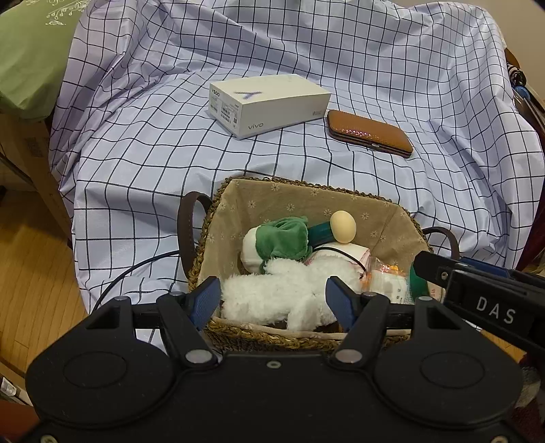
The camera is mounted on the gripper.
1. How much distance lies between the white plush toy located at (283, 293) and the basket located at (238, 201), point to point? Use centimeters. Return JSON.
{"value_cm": 13.8}
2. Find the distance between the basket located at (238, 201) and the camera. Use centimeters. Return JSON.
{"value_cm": 29.3}
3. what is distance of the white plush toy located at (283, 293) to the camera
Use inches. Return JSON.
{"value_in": 7.5}
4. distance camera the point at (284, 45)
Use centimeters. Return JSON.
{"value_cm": 48.6}
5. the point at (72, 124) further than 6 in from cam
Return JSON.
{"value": true}
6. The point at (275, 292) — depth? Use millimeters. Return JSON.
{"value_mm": 193}
